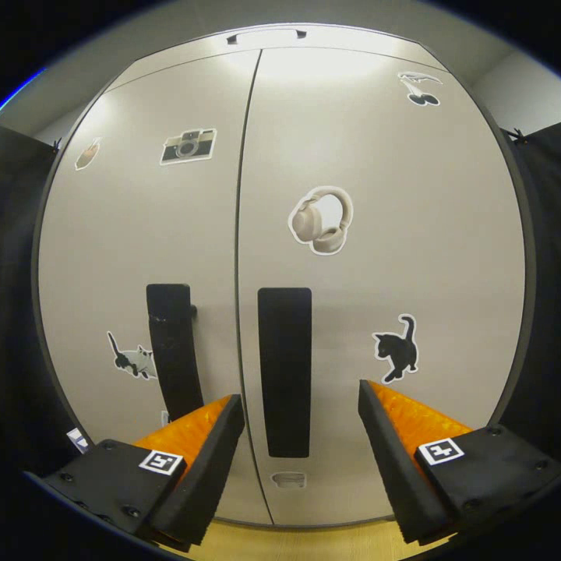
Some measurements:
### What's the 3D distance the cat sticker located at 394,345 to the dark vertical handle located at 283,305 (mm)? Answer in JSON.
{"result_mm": 101}

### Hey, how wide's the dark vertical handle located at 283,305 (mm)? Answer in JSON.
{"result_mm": 31}

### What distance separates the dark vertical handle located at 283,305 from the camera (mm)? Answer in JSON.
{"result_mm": 145}

